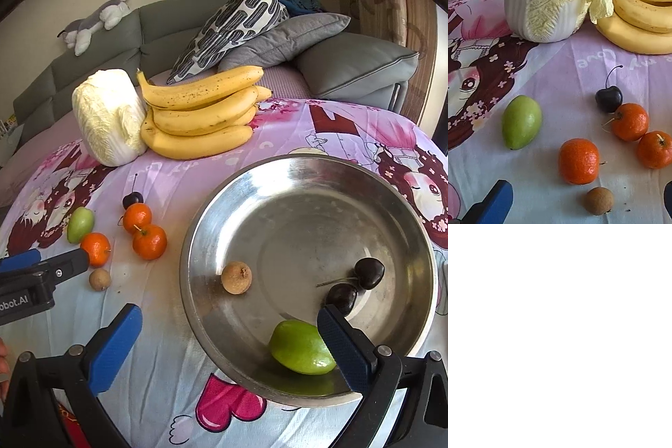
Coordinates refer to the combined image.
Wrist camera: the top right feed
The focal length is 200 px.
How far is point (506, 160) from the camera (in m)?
0.18
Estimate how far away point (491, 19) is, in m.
0.29
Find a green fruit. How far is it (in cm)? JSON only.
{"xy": [521, 121], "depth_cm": 17.3}
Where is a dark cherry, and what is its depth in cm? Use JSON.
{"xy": [608, 98], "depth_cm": 19.8}
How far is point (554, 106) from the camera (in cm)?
21.1
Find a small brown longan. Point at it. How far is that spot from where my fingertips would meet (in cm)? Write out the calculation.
Where the fingertips would meet: at (586, 179), depth ≈ 13.1 cm
Small brown longan: at (599, 200), depth ≈ 15.3 cm
Ahead = object depth − fingertip depth = 15.3 − 13.1 = 2.2 cm
Right of the fingertips ≈ 1.0 cm
Down from the fingertips ≈ 2.4 cm
Total distance = √(ahead² + right² + down²) = √(2.2² + 1.0² + 2.4²) = 3.4 cm
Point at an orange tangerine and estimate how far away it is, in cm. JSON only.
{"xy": [579, 161], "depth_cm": 15.7}
